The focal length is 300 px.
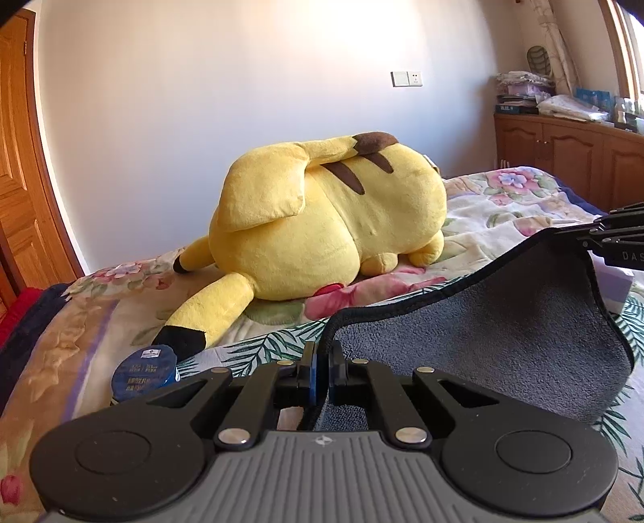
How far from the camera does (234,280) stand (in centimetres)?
36.5

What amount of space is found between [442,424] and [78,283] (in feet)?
2.503

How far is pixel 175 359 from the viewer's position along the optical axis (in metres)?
0.220

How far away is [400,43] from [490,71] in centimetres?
59.3

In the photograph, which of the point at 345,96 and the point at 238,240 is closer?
the point at 238,240

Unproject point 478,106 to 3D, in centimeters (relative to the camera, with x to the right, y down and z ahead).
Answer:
(85.7, -96.4, 131.2)

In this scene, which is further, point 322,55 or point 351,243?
point 322,55

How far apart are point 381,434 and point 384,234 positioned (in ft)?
1.252

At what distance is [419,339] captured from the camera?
0.166m

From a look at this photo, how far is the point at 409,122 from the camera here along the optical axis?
4.291 feet

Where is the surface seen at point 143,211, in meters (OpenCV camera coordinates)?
(-0.874, -0.322, 1.225)

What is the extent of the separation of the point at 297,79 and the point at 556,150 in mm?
1266

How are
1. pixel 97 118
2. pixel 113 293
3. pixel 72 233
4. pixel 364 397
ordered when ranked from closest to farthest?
1. pixel 364 397
2. pixel 113 293
3. pixel 97 118
4. pixel 72 233

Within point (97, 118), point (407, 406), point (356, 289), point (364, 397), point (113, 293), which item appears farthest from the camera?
point (97, 118)

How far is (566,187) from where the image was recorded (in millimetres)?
655

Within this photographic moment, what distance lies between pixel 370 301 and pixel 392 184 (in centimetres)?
17.1

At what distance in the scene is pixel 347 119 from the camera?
4.105 ft

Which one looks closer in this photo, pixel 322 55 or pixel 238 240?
pixel 238 240

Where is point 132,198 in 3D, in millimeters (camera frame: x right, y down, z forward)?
(-919, -386, 1181)

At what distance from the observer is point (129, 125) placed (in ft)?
3.356

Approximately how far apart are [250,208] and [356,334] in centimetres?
23.6

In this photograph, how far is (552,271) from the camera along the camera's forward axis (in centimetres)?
19.0

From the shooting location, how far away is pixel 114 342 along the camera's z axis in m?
0.356
